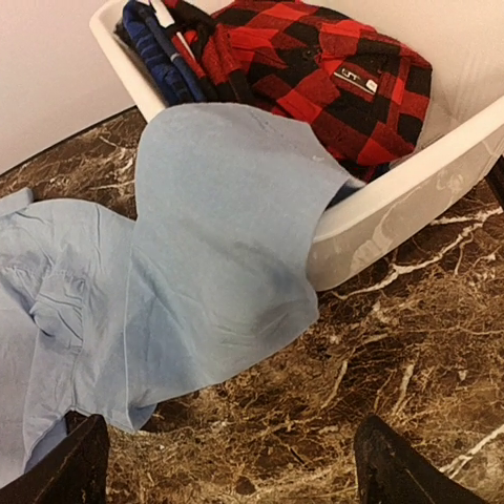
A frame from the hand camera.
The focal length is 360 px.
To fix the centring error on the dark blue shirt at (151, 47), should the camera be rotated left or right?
Left.

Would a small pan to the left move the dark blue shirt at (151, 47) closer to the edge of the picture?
No.

